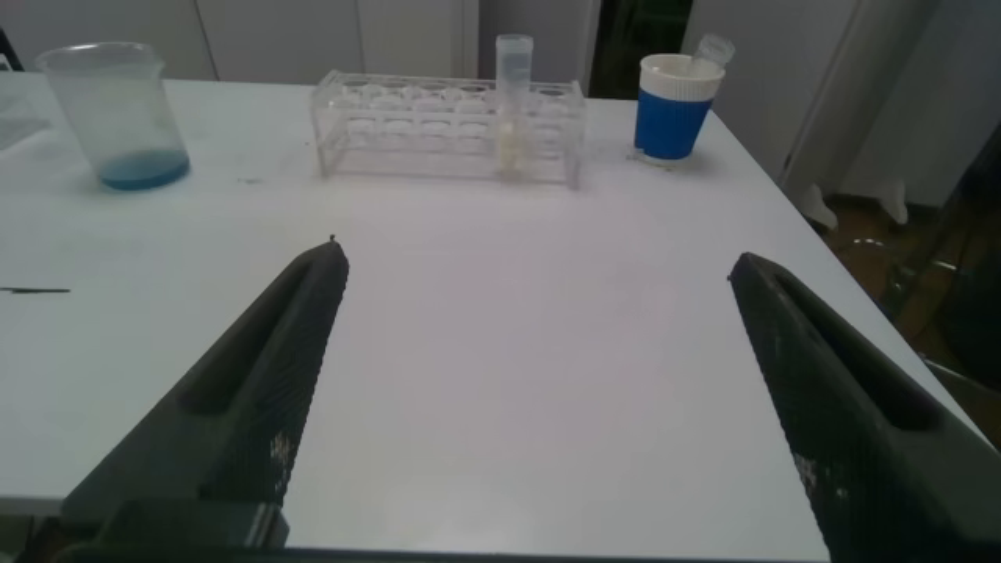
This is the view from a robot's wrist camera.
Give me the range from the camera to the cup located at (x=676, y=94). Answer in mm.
Approximately 462 millimetres.
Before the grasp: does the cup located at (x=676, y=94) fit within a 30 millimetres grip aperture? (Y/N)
N.
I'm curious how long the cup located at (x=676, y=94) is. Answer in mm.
Approximately 107 millimetres.
